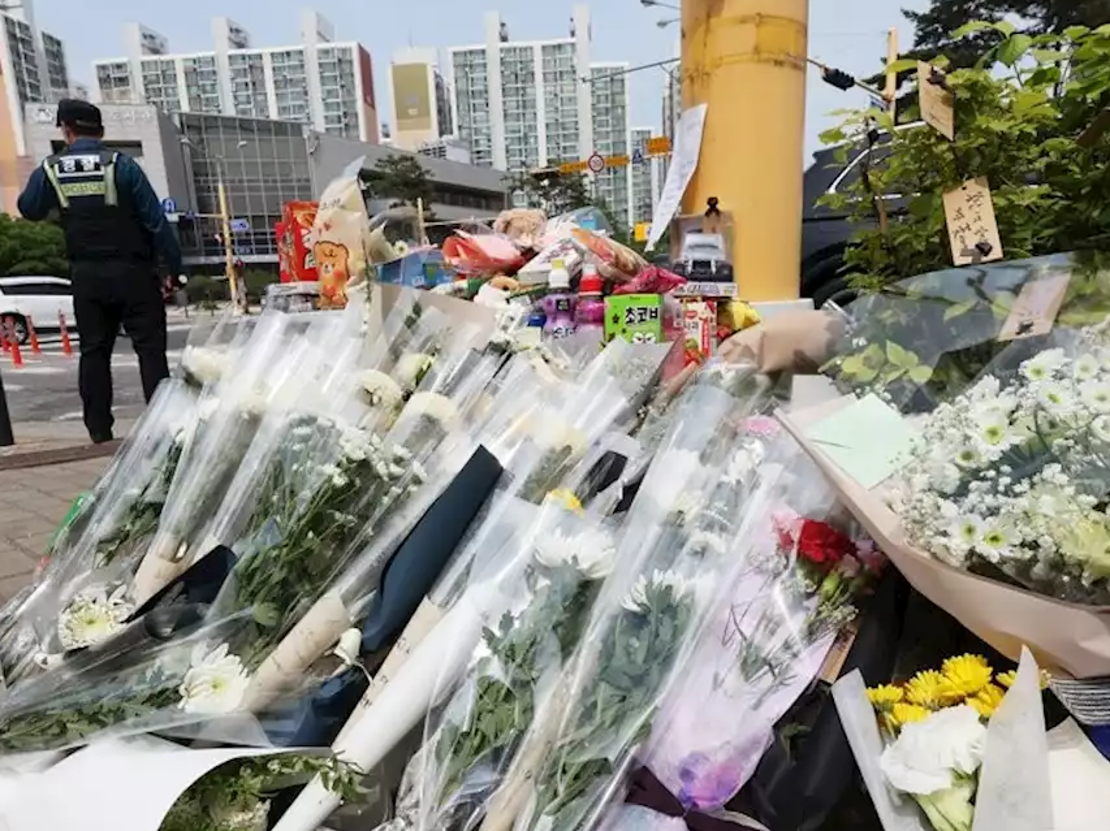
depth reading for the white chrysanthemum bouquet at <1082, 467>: 53.8cm
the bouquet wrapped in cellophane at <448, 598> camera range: 74.1cm
